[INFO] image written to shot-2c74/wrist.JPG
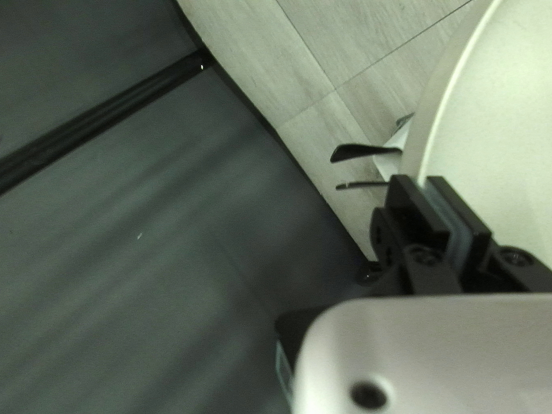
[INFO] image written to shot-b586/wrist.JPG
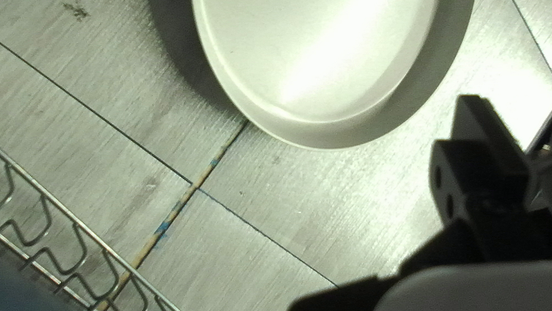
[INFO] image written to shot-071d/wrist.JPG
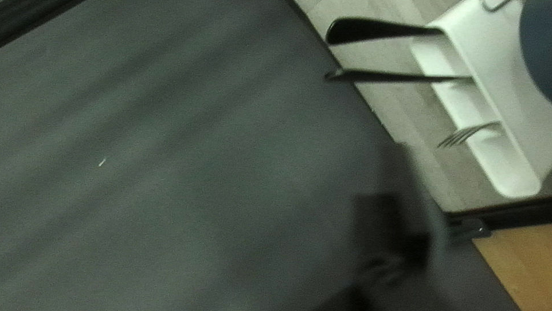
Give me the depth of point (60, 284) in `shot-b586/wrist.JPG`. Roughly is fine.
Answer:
The depth is 36cm.
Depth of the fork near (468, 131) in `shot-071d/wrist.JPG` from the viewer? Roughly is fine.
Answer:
Looks like 51cm.
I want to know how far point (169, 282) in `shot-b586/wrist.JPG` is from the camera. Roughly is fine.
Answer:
It's 41cm away.
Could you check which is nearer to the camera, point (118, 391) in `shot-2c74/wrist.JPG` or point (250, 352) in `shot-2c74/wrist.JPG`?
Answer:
Point (118, 391) in `shot-2c74/wrist.JPG` is in front.
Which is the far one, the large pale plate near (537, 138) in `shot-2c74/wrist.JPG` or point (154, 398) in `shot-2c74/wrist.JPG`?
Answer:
Farther: point (154, 398) in `shot-2c74/wrist.JPG`
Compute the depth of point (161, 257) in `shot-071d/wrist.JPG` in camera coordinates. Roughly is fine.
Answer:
About 65cm from the camera.
